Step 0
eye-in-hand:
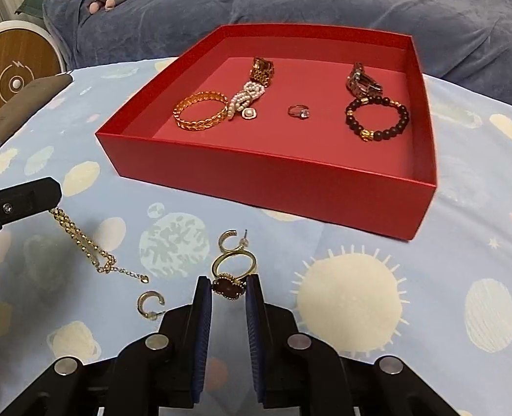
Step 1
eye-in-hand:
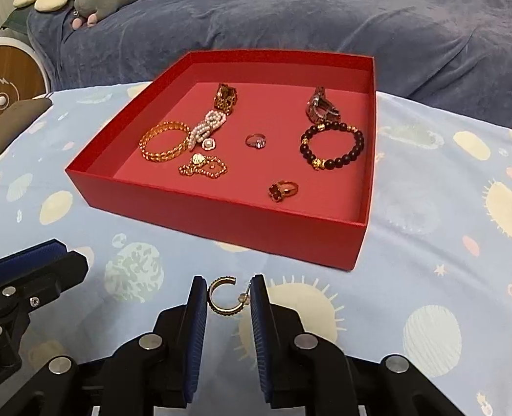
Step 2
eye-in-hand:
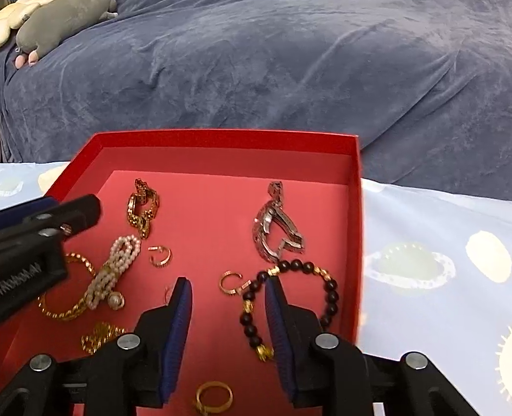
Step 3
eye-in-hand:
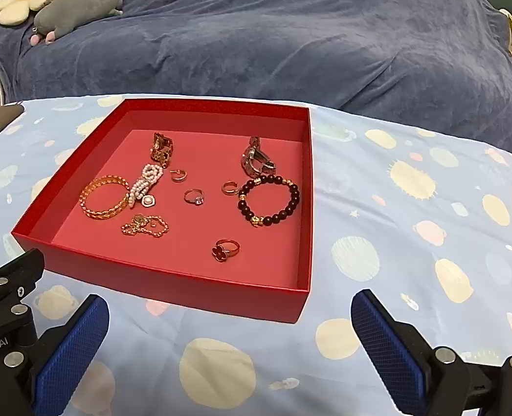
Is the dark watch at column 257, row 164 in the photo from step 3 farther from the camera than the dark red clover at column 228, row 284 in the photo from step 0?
Yes.
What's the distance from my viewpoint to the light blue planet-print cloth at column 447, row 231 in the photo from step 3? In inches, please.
11.0
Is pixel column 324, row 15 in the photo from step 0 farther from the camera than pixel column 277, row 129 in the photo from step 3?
Yes.
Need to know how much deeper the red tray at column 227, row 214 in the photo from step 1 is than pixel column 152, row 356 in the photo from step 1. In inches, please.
4.5
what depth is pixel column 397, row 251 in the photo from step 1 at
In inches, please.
7.7
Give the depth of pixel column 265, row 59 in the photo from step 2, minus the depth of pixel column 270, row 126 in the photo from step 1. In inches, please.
10.8
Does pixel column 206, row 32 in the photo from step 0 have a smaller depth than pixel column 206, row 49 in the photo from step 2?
No.
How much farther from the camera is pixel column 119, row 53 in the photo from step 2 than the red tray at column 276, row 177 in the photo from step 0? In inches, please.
18.4
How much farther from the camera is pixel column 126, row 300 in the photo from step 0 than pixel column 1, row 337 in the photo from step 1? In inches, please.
4.0
